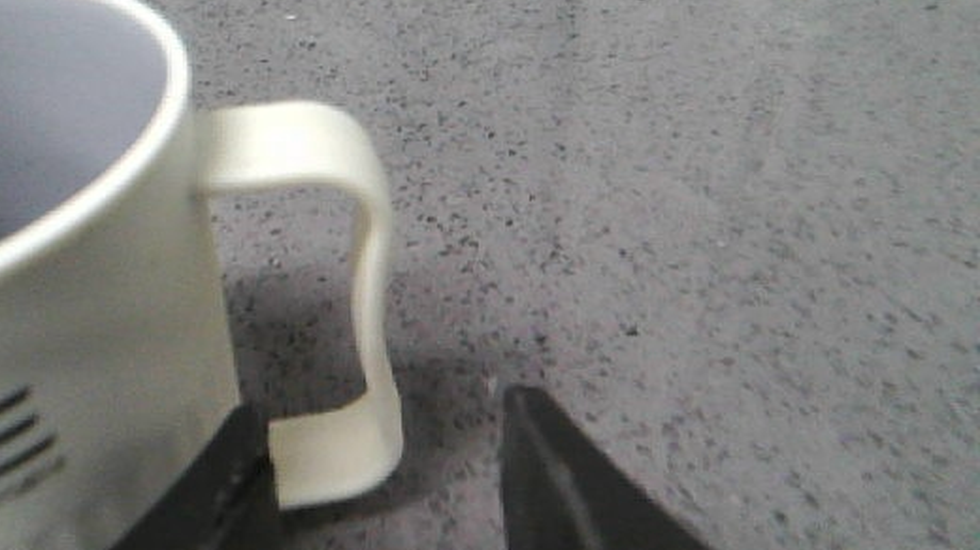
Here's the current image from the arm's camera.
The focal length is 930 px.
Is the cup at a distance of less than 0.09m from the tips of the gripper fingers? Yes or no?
Yes.
